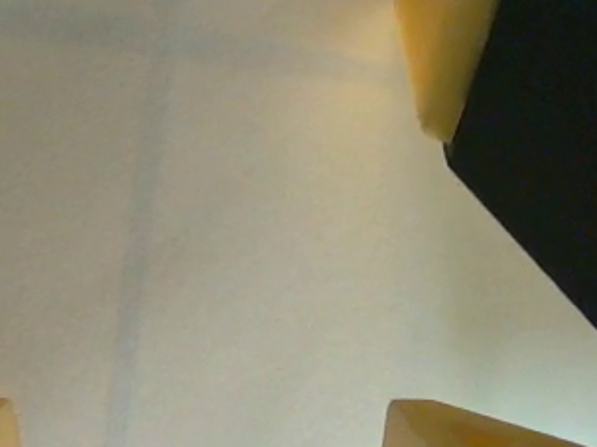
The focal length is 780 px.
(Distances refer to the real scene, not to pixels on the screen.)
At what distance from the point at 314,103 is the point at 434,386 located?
3.04 inches

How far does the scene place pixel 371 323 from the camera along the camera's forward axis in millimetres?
150

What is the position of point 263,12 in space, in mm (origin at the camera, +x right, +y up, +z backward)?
(-5, 30, -111)

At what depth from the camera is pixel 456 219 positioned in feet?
0.54

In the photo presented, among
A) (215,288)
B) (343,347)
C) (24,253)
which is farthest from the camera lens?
(343,347)

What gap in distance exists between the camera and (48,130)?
8.8cm

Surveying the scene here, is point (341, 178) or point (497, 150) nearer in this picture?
point (497, 150)

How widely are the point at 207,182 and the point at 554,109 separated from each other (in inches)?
1.80

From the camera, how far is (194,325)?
114 mm

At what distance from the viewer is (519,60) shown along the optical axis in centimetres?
9.8

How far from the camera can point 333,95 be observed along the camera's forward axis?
12.7 cm

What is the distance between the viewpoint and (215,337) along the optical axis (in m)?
0.12

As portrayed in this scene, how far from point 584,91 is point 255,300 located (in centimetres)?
5.6

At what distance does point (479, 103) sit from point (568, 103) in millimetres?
11

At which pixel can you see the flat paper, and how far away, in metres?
(150, 67), 0.098 metres

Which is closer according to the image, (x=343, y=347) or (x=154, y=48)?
(x=154, y=48)

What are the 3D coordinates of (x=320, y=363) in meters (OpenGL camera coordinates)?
(0.003, -0.024, -0.140)

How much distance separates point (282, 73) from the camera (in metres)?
0.12
